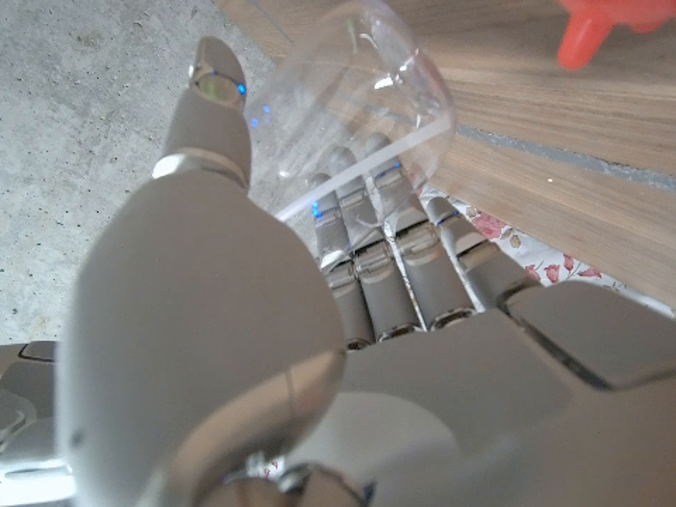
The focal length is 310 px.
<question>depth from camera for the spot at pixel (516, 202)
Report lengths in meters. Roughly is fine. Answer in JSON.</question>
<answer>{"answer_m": 0.41}</answer>
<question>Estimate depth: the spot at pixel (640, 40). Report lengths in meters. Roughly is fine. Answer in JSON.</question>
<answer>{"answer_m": 0.14}</answer>
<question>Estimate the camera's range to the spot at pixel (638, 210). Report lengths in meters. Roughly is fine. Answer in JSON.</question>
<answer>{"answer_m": 0.25}</answer>
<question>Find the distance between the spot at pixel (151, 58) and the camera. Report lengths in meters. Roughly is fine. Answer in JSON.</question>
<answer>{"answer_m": 0.59}</answer>
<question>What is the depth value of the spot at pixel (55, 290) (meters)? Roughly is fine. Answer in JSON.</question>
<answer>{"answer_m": 0.69}</answer>
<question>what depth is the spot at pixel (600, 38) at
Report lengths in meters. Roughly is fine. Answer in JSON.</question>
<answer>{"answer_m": 0.09}</answer>
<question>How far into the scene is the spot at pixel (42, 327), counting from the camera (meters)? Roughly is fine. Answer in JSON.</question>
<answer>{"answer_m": 0.71}</answer>
